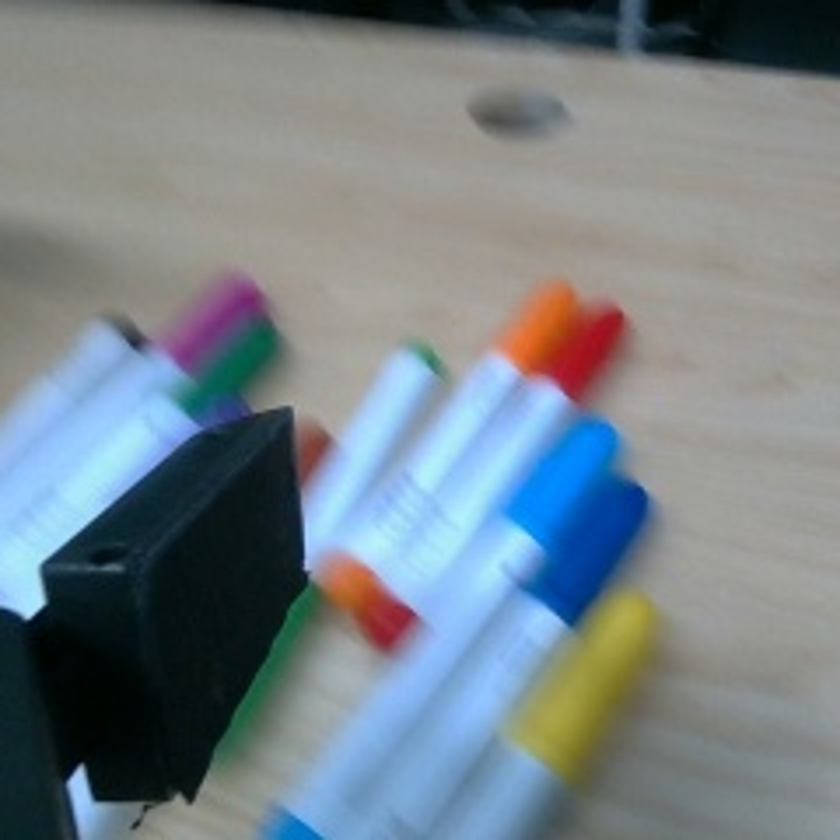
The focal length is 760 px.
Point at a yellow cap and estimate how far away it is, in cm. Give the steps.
Pixel: (561, 726)
Endpoints: (539, 759), (649, 605)
Size in pixels = √((649 − 539)² + (759 − 605)²) = 189 px
Physical size ≈ 4.3 cm
Distance = focal length × physical size / size in pixels = 760 × 4.3 / 189 = 17.3 cm
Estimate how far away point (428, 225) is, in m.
0.316
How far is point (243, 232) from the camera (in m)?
0.314
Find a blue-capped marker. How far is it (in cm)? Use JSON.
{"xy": [519, 540], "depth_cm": 19.1}
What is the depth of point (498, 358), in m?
0.237
